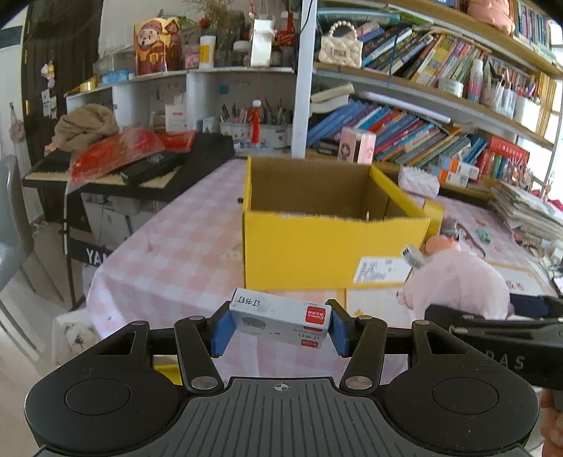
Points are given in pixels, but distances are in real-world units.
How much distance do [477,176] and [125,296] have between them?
3.344ft

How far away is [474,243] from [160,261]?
2.155 feet

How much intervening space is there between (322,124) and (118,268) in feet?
2.375

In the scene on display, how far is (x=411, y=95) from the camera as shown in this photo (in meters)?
0.728

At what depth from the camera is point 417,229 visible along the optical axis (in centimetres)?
30.9

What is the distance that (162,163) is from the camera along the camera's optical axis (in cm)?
61.3

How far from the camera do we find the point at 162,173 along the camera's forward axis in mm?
628

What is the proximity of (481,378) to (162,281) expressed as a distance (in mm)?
369

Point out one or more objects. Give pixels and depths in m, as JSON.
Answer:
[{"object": "table", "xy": [169, 253], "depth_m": 0.392}, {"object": "open yellow box", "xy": [316, 246], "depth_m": 0.307}, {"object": "small staple box", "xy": [280, 322], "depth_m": 0.120}]

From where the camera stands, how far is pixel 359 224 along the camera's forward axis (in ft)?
0.967

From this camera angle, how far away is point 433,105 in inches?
28.93

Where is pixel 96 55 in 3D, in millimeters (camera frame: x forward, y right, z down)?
(904, -1061, -1064)

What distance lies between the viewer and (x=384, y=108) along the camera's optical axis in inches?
28.21

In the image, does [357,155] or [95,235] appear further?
[95,235]

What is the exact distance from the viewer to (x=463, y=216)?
62.1 centimetres

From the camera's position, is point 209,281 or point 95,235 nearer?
point 209,281

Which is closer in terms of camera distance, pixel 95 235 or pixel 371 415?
pixel 371 415

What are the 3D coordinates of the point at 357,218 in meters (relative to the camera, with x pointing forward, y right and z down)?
(0.539, 0.156, -0.052)
